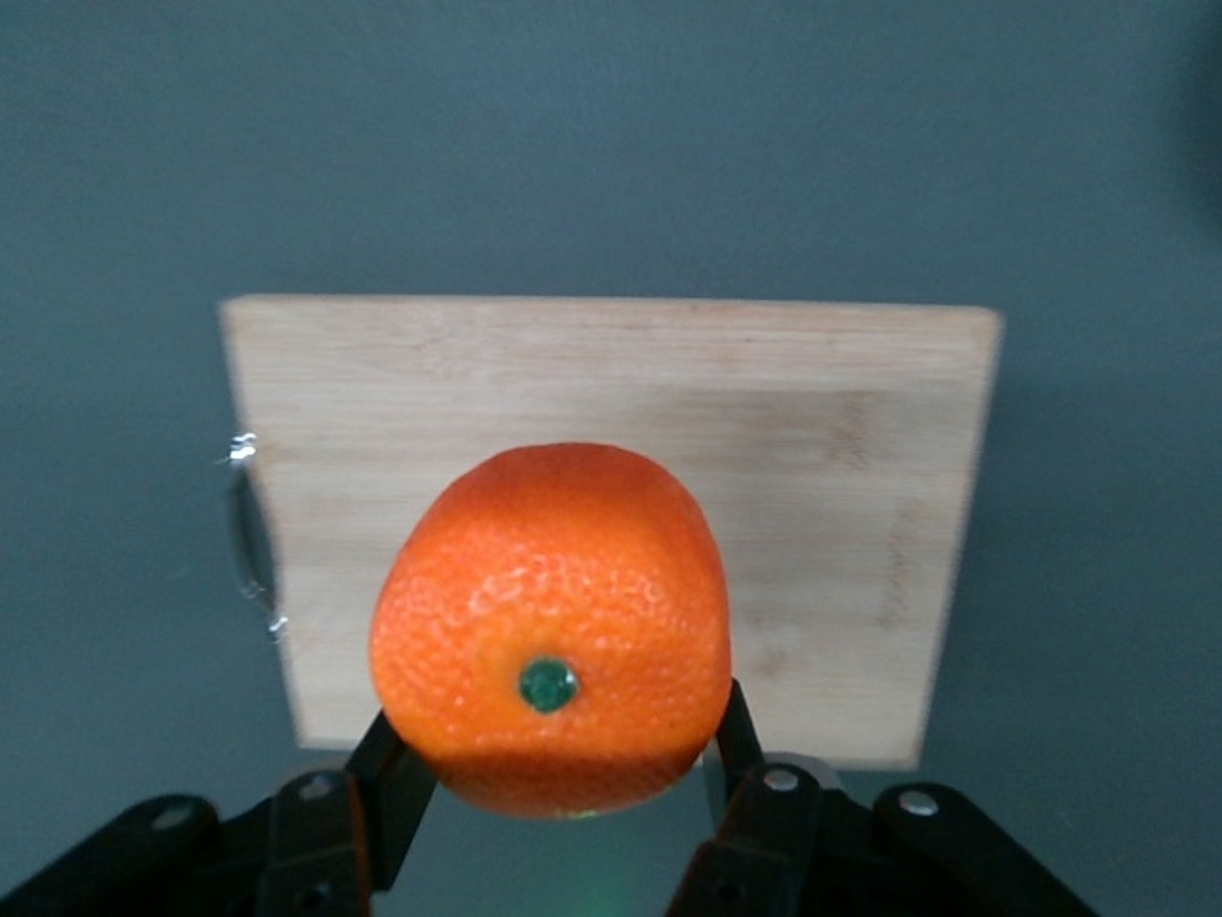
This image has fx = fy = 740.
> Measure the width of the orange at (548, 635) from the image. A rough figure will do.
6cm
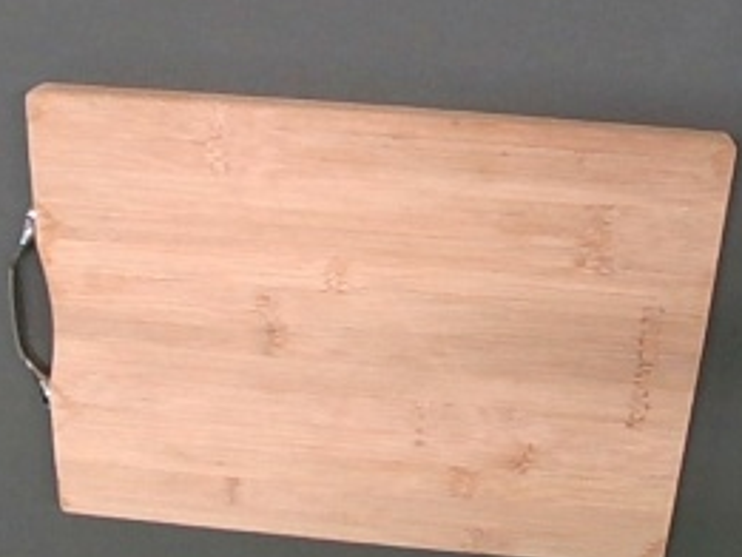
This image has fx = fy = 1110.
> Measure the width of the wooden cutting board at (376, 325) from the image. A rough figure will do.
32cm
